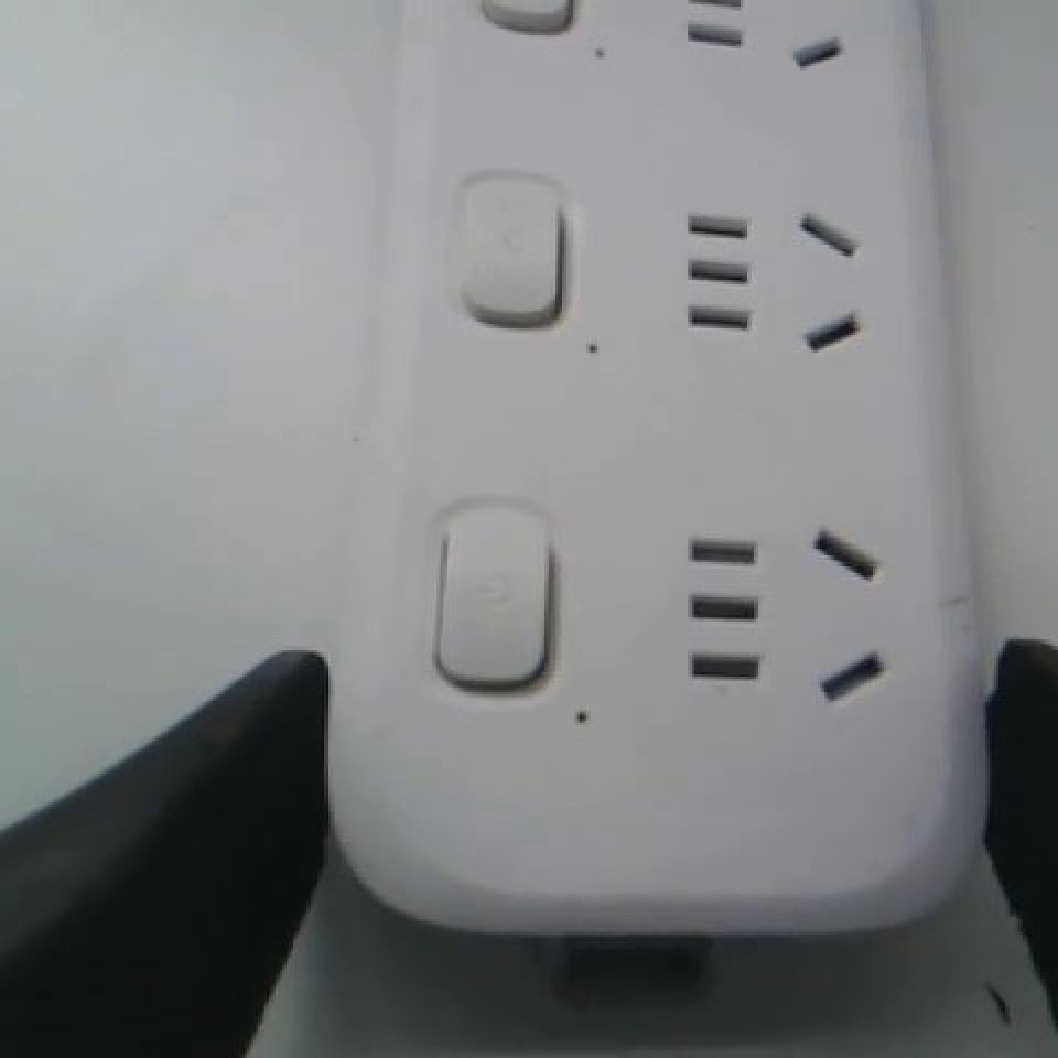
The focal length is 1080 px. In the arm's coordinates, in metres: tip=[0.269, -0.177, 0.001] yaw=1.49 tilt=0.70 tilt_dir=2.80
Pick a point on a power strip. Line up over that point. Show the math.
Power strip: pixel (653, 441)
Spot straight below the gripper: (663, 768)
Offset right in the image ~ -0.002 m
Offset up in the image ~ 0.036 m
Image right, in the arm's axes = (cos(yaw), sin(yaw)) = (cos(1.49), sin(1.49)) = (0.081, 0.997)
Image up, in the arm's axes = (-sin(yaw), cos(yaw)) = (-0.997, 0.081)
Move = offset right * image right + offset up * image up = -0.002 * (0.081, 0.997) + 0.036 * (-0.997, 0.081) = (-0.036, 0.001) m
New position = tip + move = (0.269, -0.177) + (-0.036, 0.001) = (0.233, -0.176) m
Length of the move = sqrt((-0.036)**2 + 0.001**2) = 0.036 m
Lined up before moving (within 0.02 m)? 0.036 >= 0.02, so no
